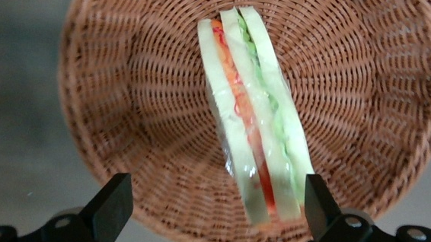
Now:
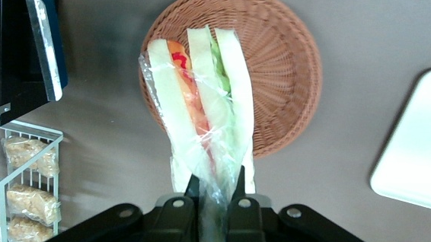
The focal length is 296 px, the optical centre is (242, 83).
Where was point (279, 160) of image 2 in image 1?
hidden
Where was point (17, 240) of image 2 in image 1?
out of view
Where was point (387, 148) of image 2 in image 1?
out of view
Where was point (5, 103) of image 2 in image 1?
out of view
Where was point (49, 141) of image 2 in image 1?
out of view
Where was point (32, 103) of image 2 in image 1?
out of view
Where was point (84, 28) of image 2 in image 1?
out of view
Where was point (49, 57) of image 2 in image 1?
out of view
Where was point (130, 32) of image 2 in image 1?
[47, 18]
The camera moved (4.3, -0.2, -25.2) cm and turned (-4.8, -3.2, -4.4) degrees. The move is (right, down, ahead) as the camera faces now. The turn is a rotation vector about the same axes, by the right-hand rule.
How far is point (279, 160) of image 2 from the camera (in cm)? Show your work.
In image 1: hidden, so can't triangulate
Depth by eye ≈ 57.5 cm
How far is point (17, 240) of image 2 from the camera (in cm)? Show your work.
In image 1: out of view, so can't triangulate
Depth by eye ≈ 61.7 cm
